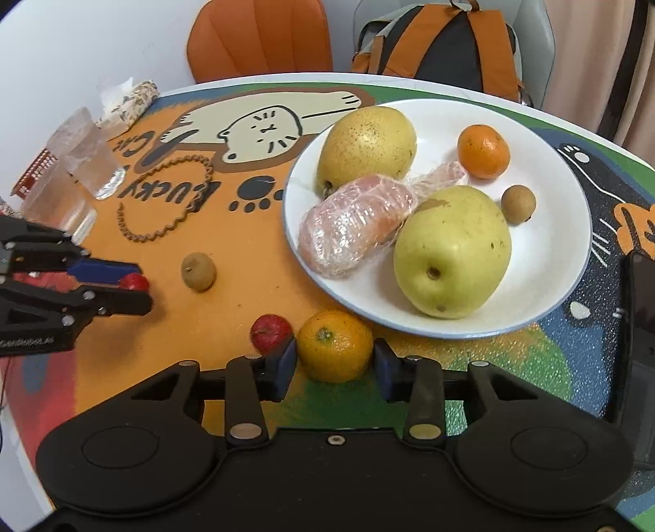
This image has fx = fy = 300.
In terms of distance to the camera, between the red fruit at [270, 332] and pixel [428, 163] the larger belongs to pixel [428, 163].
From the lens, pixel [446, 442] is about 5.4 cm away.
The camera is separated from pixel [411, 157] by 19.4 cm.
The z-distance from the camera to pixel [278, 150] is 29.0 cm.
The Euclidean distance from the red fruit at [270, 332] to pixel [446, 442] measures 12.8 cm.
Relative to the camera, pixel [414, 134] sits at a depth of 19.5 cm.
